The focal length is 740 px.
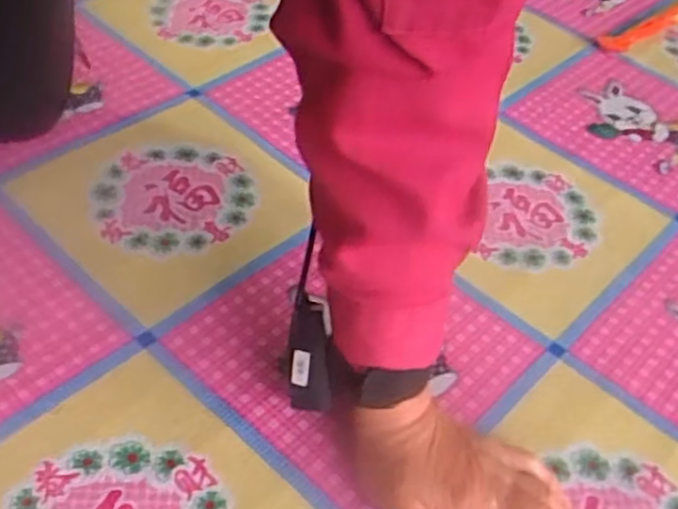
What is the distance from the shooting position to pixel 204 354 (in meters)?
0.536

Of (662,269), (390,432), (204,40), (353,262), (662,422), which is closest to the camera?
(353,262)

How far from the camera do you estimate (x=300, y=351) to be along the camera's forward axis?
480mm

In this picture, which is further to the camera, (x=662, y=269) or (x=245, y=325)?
(x=662, y=269)

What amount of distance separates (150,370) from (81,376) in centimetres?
4.7

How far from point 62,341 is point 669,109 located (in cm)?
65.2

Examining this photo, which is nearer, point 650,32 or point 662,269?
point 662,269

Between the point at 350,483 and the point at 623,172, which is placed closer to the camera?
the point at 350,483

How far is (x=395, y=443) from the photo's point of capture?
0.460 metres

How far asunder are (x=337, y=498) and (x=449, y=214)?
7.90 inches

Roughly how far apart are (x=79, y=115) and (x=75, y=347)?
0.259 m

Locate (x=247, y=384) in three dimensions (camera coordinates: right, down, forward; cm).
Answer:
(-6.4, 9.2, 52.0)

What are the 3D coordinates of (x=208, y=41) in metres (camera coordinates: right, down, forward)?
(-0.140, -0.228, 0.799)

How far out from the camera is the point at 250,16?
2.724 feet

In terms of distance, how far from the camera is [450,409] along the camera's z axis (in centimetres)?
51.2

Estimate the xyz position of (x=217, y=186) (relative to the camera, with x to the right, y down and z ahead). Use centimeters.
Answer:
(-10.6, -5.9, 65.1)

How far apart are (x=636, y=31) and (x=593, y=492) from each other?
2.020 ft

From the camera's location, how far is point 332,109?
0.354 meters

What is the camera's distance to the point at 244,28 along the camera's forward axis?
0.819 m

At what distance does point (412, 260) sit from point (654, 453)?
0.238 m

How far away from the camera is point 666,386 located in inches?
21.37

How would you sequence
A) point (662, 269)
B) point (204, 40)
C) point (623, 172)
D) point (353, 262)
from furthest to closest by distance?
point (204, 40)
point (623, 172)
point (662, 269)
point (353, 262)

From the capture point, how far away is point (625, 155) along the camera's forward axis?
0.734 m
